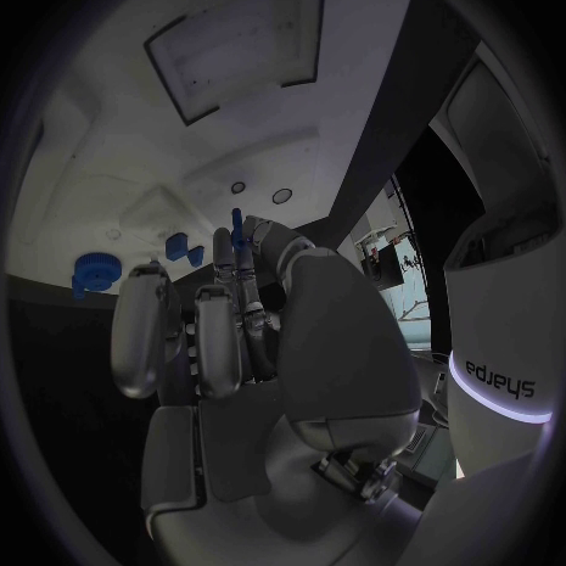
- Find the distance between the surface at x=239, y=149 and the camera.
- Its depth is about 10.0 cm.
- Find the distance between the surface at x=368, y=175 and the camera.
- Its depth is about 19.2 cm.
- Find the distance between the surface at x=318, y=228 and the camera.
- Its depth is about 31.3 cm.
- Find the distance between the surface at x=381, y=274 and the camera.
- Its depth is about 159.4 cm.
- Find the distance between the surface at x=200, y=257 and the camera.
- Its depth is about 19.0 cm.
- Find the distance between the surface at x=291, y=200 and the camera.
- Its depth is about 18.1 cm.
